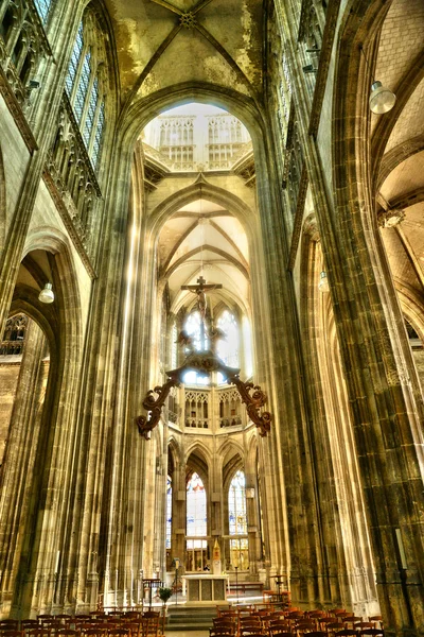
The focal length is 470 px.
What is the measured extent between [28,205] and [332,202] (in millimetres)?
5972

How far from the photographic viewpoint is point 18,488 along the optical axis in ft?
55.1

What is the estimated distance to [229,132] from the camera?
26.4 metres

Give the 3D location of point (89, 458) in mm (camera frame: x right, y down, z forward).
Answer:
(-3341, 3803, 12766)

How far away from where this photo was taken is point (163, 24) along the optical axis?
725 inches

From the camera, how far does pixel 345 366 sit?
24.1 ft

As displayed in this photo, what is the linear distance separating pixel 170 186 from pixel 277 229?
10.0m

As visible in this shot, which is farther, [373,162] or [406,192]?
[406,192]

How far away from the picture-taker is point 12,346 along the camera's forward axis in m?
22.2

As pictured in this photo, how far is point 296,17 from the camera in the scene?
11.7 meters

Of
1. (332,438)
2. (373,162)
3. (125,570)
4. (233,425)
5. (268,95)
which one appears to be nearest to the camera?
(373,162)

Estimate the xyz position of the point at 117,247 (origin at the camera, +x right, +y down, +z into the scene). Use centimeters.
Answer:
(-317, -236, 1565)

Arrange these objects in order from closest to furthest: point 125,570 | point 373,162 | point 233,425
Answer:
point 373,162 < point 125,570 < point 233,425

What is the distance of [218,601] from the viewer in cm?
1407

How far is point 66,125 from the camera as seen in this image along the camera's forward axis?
1255cm

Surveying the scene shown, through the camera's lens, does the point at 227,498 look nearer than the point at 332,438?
No

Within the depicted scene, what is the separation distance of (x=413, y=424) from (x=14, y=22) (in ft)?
34.4

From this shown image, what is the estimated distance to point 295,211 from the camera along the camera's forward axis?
13.6m

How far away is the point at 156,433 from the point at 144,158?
1445cm

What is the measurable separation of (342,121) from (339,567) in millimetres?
9226

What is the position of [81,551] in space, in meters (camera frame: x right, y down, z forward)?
(-3.31, 5.88, 11.82)

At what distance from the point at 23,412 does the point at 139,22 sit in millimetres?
15655

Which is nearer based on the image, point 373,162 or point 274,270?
point 373,162
